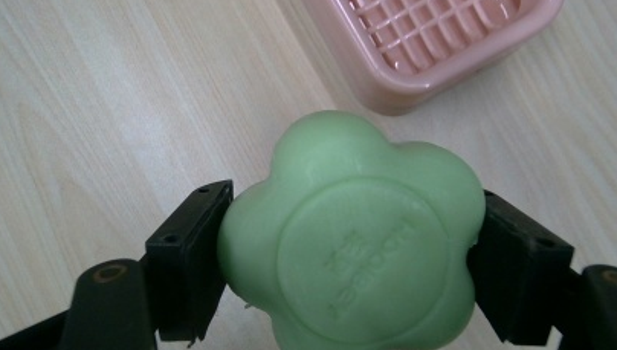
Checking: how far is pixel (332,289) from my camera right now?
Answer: I'd estimate 70 mm.
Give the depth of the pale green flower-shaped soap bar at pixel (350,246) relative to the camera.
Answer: Roughly 69 mm from the viewpoint.
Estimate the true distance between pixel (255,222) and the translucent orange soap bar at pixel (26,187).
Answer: I can't see the translucent orange soap bar here.
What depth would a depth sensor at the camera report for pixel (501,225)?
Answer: Estimated at 74 mm.
